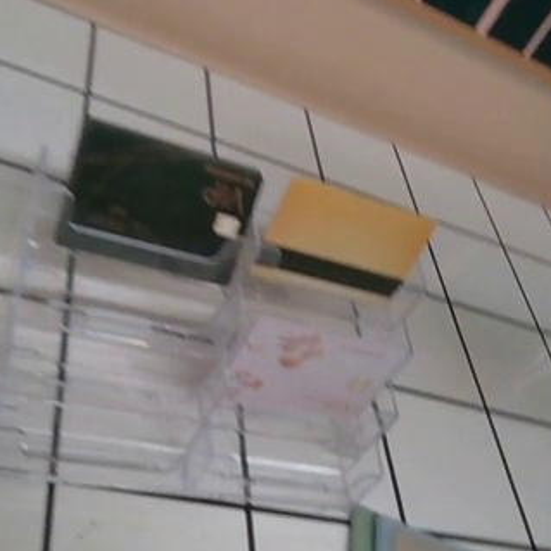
<question>The dark card at (158,208) stays put; if you carried the credit card at (346,240) there, would you move it right or left across the image?</question>
<answer>Left</answer>
<question>To get the card holder at (291,448) over to the dark card at (158,208), would it have to go right or left in the image?</question>
<answer>Left</answer>
<question>Does the dark card at (158,208) span less than 10cm in width?</question>
<answer>Yes</answer>
<question>relative to the card holder at (291,448), is the dark card at (158,208) down or up in the photo</question>
<answer>Up</answer>
<question>In the image, to move the card holder at (291,448) to the credit card at (346,240), is the direction down or up?</question>
<answer>Up</answer>
